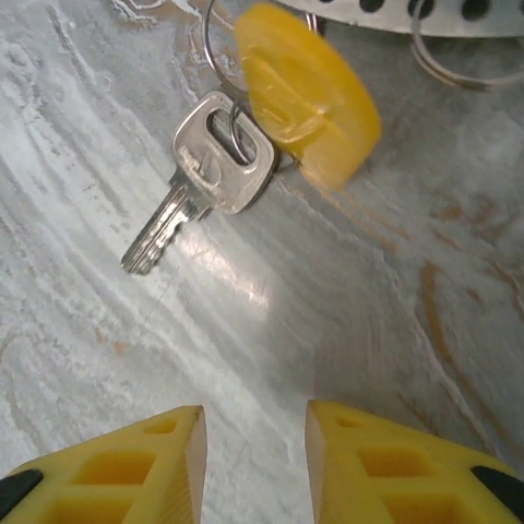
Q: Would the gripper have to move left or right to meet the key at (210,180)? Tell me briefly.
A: Left, I think.
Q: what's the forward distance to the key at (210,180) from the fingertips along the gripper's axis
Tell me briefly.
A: 1.1 in along the approach axis.
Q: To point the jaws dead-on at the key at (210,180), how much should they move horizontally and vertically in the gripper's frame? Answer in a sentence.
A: You'd move 0.4 in left and 1.8 in up.
